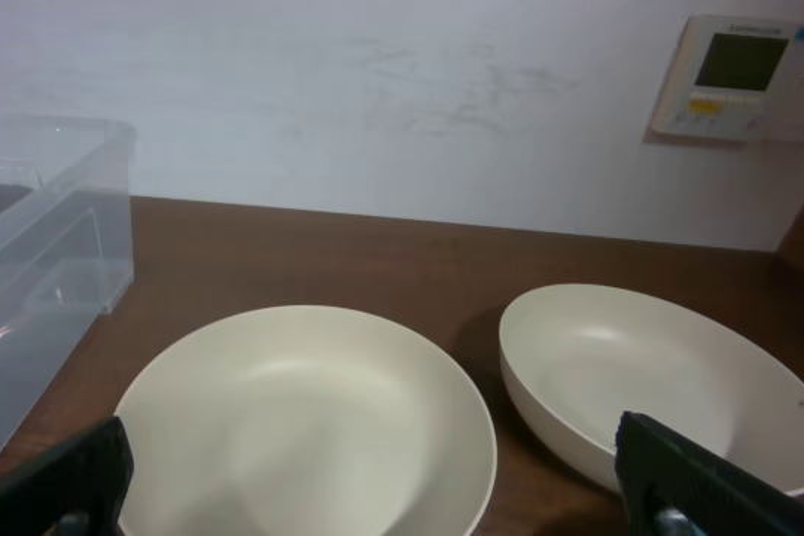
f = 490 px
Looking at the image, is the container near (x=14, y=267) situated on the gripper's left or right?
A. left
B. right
A
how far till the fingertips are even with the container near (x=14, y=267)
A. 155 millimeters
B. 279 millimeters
A
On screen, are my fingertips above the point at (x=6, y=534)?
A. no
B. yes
B
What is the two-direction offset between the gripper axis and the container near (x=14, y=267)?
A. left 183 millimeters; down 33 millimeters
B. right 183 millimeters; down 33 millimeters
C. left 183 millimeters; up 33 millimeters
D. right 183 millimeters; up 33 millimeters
A
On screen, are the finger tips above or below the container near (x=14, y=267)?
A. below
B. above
A
